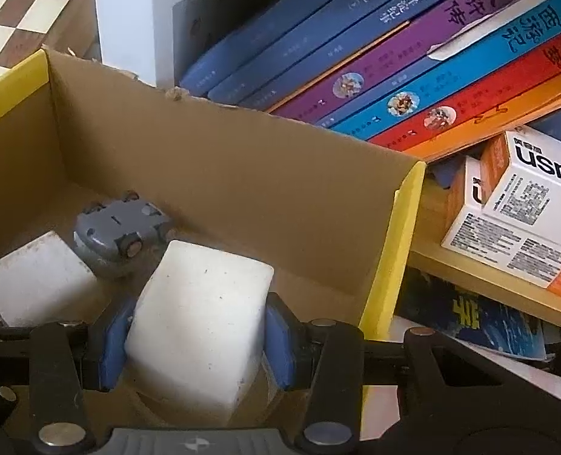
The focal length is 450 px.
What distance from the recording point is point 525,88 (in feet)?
0.811

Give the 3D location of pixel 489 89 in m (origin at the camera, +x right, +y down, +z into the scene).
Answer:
(0.137, -0.084, 0.258)

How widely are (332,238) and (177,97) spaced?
118 millimetres

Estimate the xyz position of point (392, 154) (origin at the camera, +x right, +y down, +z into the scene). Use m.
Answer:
(0.055, -0.034, 0.211)

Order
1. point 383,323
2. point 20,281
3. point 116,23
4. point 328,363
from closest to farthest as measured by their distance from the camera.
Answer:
point 328,363, point 383,323, point 20,281, point 116,23

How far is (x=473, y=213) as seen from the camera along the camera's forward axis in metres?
0.256

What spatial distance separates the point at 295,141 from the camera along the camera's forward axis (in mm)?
225

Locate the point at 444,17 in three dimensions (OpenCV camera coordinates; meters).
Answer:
(0.104, -0.122, 0.239)

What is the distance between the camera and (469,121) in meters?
0.277

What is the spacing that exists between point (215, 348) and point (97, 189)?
0.764ft

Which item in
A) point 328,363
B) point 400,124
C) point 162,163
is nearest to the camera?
point 328,363

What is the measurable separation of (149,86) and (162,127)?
2.7 cm

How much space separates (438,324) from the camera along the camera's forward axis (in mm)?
359

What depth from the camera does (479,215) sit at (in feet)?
0.836

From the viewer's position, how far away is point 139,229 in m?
0.248

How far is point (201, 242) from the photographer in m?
0.304

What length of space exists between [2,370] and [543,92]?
0.942ft

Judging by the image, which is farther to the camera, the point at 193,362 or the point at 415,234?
the point at 415,234

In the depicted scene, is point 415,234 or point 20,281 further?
point 415,234

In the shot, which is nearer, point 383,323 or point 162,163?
point 383,323

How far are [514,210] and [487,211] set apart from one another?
0.056ft

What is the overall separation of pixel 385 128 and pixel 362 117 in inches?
0.69

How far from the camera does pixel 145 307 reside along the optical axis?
128mm
